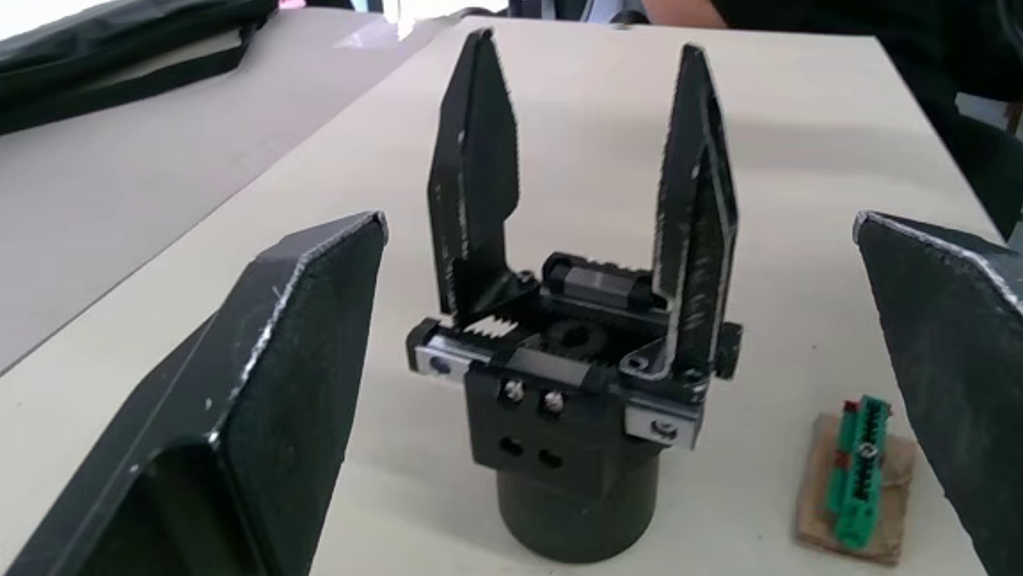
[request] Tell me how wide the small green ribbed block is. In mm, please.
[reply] 13 mm
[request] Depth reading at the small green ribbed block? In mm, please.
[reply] 196 mm
